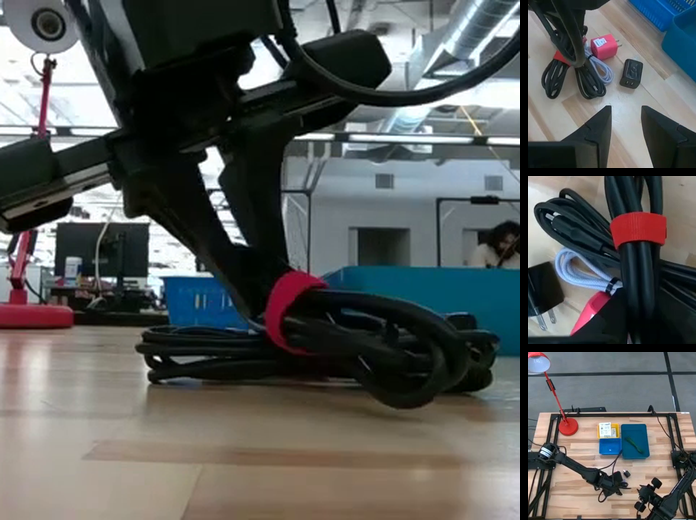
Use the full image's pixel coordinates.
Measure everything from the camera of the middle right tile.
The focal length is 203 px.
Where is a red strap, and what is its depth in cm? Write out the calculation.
Location: (638, 228)
Edge pixels: (611, 232), (666, 226)
Apparent size = √((666 − 611)² + (232 − 226)²) = 55 px
Physical size ≈ 2.5 cm
Distance from the camera = focal length × physical size / apparent size = 203 × 2.5 / 55 = 9.2 cm
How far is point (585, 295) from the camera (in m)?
0.17
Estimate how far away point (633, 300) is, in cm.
8.8
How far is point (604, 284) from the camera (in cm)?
14.0
